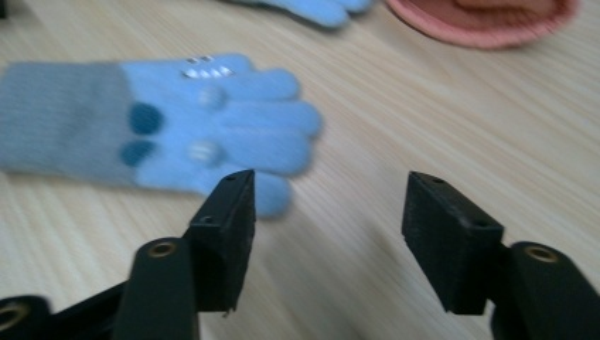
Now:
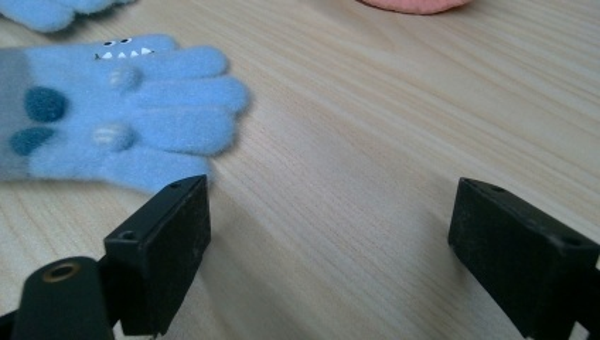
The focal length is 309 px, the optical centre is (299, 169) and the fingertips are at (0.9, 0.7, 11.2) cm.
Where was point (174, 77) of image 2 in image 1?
[255, 99]
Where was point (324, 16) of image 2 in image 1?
[386, 45]
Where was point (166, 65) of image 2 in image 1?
[247, 87]
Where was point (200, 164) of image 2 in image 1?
[280, 183]
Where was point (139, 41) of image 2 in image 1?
[220, 61]
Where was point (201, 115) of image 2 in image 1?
[280, 137]
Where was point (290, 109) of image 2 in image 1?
[357, 136]
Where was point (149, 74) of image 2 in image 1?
[232, 95]
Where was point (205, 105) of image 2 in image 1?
[283, 127]
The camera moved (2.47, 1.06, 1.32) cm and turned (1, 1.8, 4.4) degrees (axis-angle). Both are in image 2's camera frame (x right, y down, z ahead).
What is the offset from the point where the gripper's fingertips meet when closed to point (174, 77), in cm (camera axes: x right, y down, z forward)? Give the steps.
Match in image 1: (255, 99)
Lens distortion: small
Without the rotation = (255, 99) rotated by (-1, -1.8, -4.4) degrees = (240, 108)
Shift in x = 240 - 174 = 66 px
Pixels from centre = 240 - 299 = -59 px
Depth = (focal length * move right - pixels from centre * move ahead) / shift = (309 * 2.47 - (-59) * 1.32) / 66 = (763.23 - (-77.88)) / 66 = 841.11 / 66 = 12.7 cm
Right of the camera = (x - centre x) * depth / focal length = (174 - 299) * 12.7 / 309 = -5.1 cm
Down from the camera = (y - centre y) * depth / focal length = (77 - 169) * 12.7 / 309 = -3.8 cm
Offset = (right, down, depth) - fingertips = (-5.1, -3.8, 12.7) - (0.9, 0.7, 11.2) = (-6.0, -4.5, 1.5) cm
Between the fingers? no
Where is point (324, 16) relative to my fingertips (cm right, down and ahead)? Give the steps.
Match in image 1: (386, 45)
Lens distortion: small
Without the rotation = (386, 45) rotated by (-1, -1.8, -4.4) degrees = (366, 46)
Shift in x = 366 - 324 = 42 px
Pixels from centre = 366 - 299 = 67 px
Depth = (focal length * move right - pixels from centre * move ahead) / shift = (309 * 2.47 - 67 * 1.32) / 42 = (763.23 - 88.44) / 42 = 674.79 / 42 = 16.1 cm
Right of the camera = (x - centre x) * depth / focal length = (324 - 299) * 16.1 / 309 = 1.3 cm
Down from the camera = (y - centre y) * depth / focal length = (16 - 169) * 16.1 / 309 = -8.0 cm
Offset = (right, down, depth) - fingertips = (1.3, -8.0, 16.1) - (0.9, 0.7, 11.2) = (0.4, -8.7, 4.9) cm
Between the fingers? no
